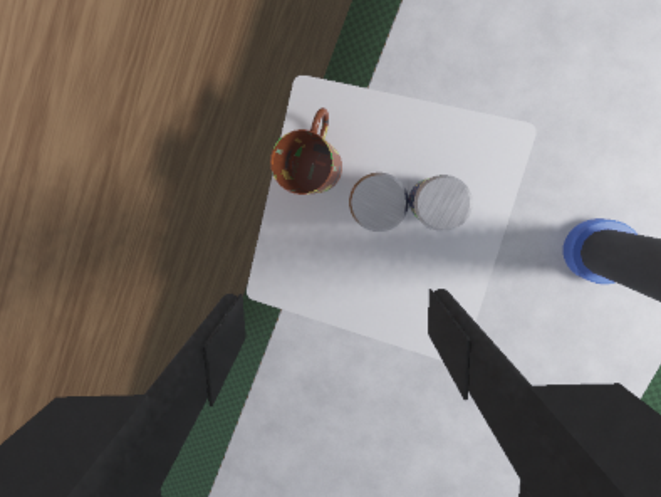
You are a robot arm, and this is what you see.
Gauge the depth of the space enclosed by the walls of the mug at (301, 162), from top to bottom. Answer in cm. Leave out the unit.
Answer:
8.9
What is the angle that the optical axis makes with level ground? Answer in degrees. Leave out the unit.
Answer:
76
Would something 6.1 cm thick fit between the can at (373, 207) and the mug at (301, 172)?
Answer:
no
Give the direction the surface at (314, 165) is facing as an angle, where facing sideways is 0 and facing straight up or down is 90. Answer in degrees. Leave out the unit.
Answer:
90
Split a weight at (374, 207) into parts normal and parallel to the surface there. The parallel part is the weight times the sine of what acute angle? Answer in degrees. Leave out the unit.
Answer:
0
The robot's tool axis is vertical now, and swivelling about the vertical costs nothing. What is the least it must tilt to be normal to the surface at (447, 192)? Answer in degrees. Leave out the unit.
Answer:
0
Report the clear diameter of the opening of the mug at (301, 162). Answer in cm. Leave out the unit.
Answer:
8.3
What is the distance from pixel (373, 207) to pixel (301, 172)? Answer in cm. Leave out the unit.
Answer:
16.8
